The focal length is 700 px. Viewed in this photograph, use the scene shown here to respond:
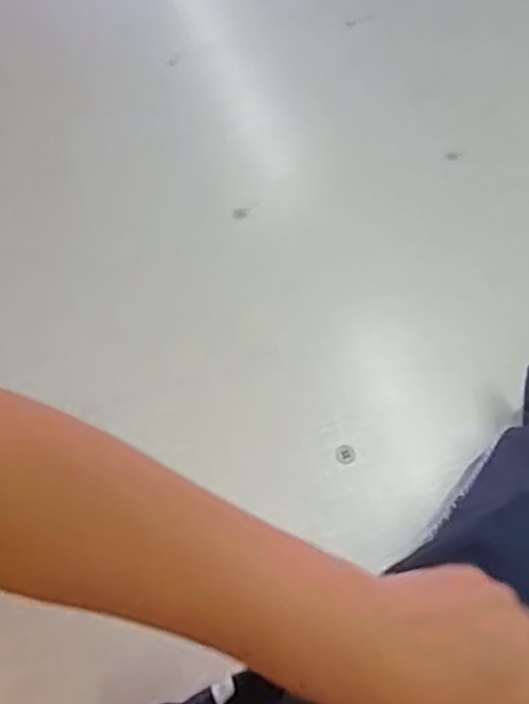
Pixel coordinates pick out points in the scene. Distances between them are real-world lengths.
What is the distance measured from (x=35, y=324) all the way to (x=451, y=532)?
1.922 ft

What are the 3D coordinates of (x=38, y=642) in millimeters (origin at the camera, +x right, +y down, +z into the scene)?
(-133, 166, 458)

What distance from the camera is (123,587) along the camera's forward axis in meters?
0.31

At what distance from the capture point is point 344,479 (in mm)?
510

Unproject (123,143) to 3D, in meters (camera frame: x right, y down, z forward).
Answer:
(-0.166, -0.249, 0.791)

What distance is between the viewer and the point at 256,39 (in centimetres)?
73.7

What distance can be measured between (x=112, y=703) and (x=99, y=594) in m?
0.17

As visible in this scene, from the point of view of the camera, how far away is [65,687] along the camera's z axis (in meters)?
0.45

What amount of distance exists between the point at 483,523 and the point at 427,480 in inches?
4.01

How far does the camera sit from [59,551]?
1.015 feet

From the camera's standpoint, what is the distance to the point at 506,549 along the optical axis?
39.3cm

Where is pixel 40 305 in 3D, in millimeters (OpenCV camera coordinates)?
(-266, -62, 843)

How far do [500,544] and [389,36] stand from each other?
616 mm

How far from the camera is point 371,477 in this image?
0.51 meters

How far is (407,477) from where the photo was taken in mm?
506

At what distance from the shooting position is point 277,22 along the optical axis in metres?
0.76
